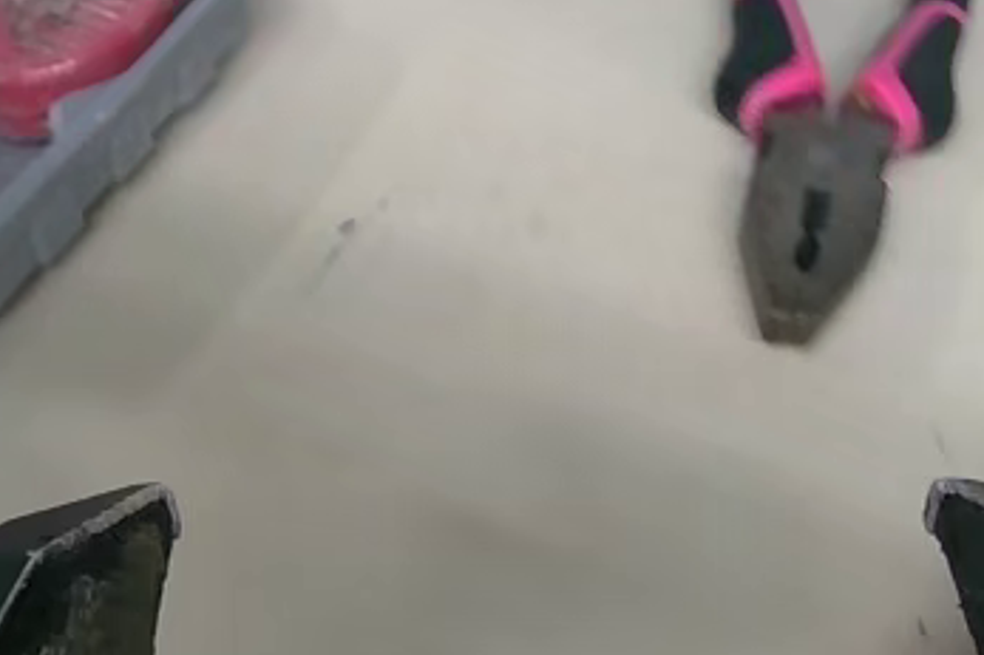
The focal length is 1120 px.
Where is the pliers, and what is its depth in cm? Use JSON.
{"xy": [815, 214], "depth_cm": 20.9}
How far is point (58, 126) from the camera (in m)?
0.22
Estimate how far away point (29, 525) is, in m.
0.08
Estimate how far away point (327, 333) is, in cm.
20.6
